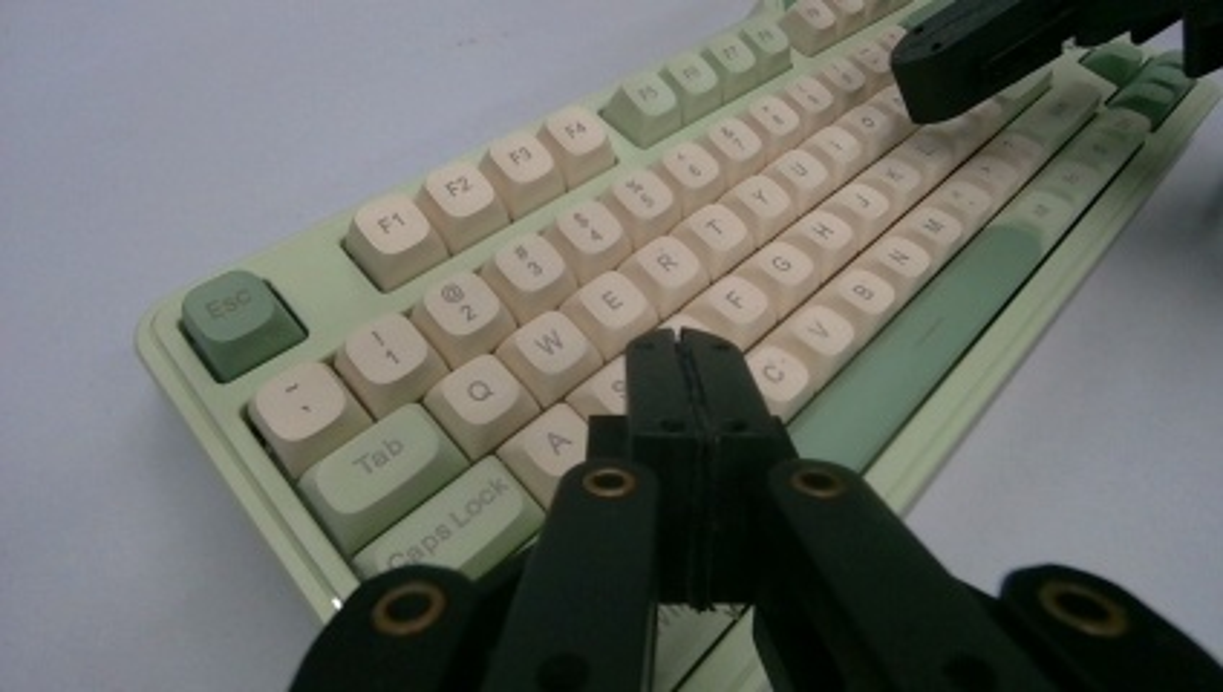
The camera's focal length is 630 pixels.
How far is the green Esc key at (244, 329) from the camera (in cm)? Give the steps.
Real size ≈ 2.0 cm
Endpoints: (214, 276), (263, 361)
Apparent size = √((263 - 214)² + (361 - 276)²) = 98 px
Distance = focal length × real size / apparent size = 630 × 2.0 / 98 = 12.9 cm
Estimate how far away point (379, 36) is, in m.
0.253
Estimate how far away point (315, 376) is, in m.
0.123
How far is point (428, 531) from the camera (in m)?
0.113
